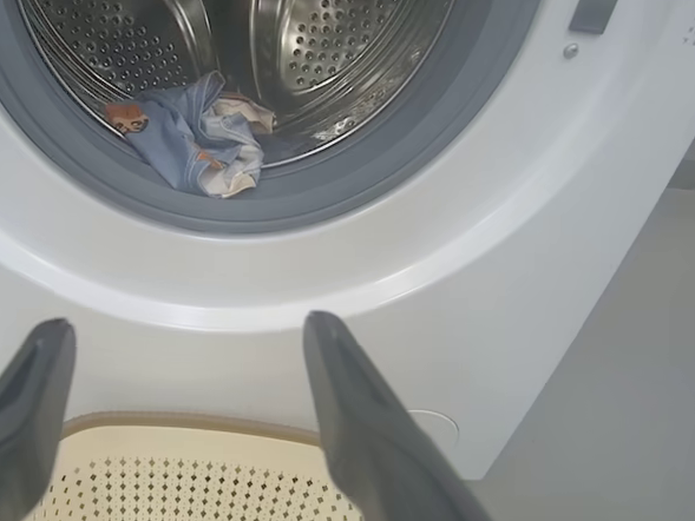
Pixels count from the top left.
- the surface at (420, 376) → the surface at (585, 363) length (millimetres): 401
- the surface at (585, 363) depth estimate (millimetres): 800
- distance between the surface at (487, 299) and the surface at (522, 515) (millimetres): 273
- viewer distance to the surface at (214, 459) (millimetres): 456
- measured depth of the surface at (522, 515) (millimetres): 601
